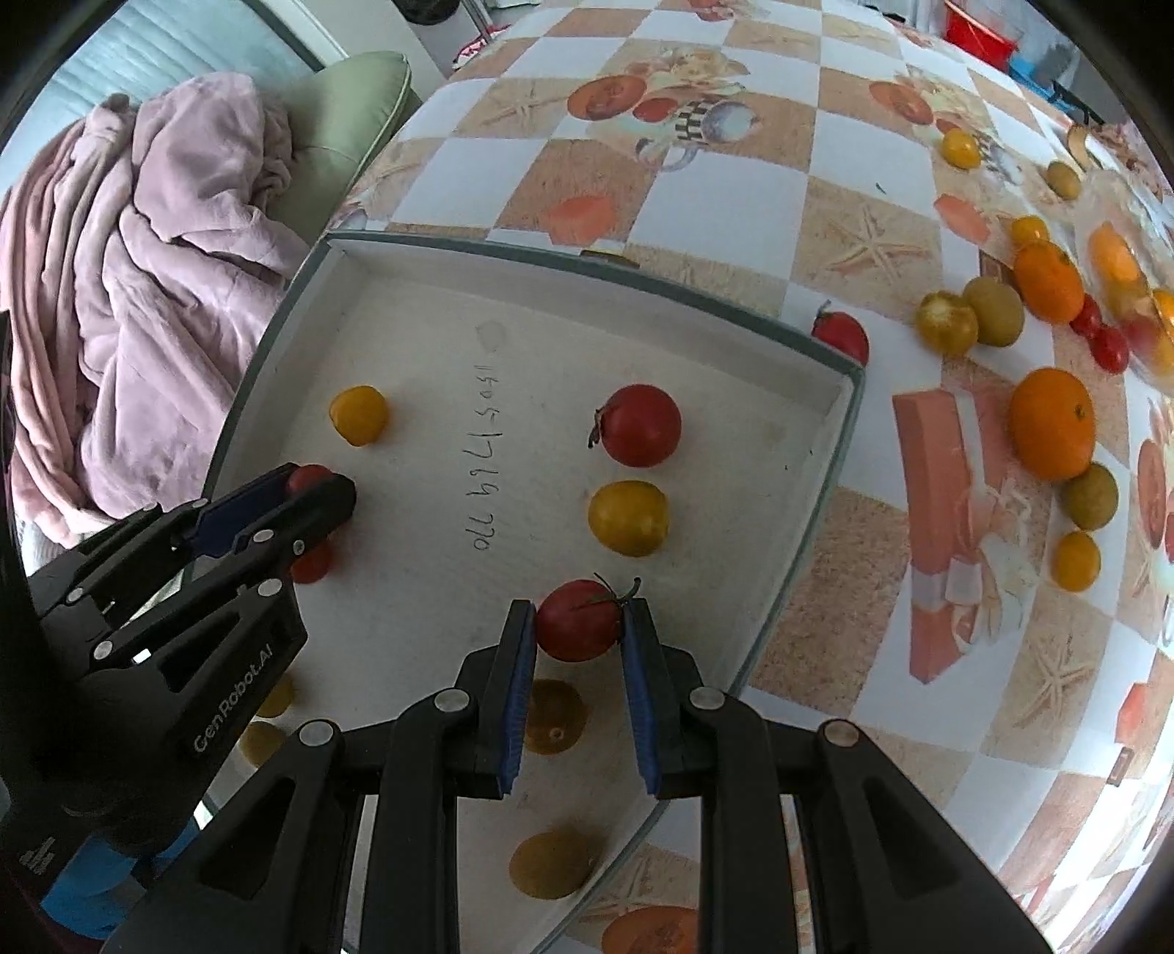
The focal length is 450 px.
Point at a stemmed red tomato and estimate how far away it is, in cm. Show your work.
Pixel: (577, 621)
Edges: (588, 580), (588, 660)
Size in pixels = 660 − 580 = 80 px
Actual size ≈ 2.1 cm
Depth = focal length × actual size / size in pixels = 450 × 2.1 / 80 = 11.8 cm
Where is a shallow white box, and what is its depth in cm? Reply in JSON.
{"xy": [843, 410], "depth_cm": 9.4}
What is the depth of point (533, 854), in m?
0.109
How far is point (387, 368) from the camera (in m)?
0.163
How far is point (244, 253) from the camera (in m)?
0.320
